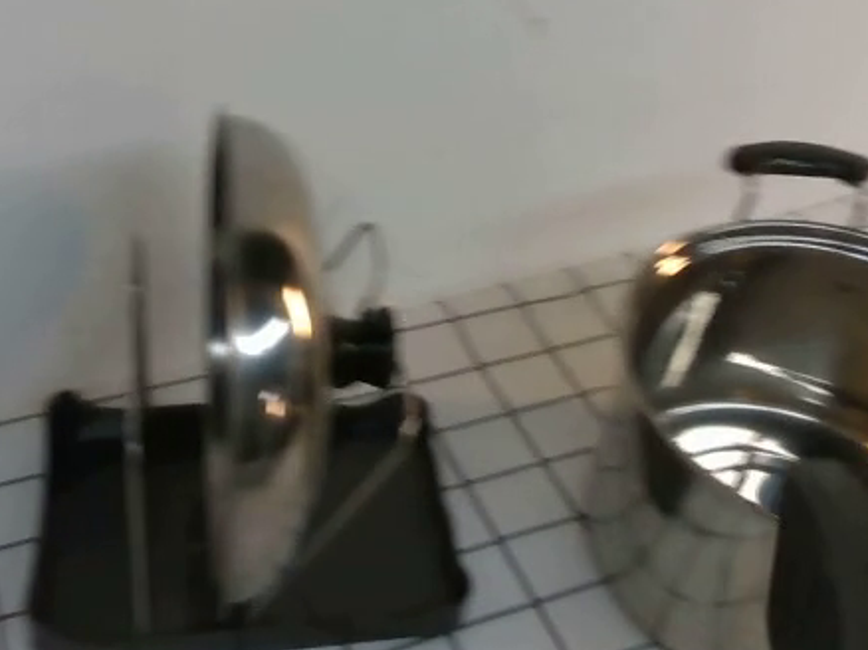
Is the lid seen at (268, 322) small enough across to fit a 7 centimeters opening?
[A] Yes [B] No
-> A
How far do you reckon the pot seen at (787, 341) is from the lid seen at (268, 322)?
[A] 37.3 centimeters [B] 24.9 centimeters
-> A
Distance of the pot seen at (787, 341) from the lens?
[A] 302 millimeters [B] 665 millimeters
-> B
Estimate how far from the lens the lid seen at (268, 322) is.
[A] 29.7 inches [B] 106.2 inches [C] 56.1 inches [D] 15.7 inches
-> D
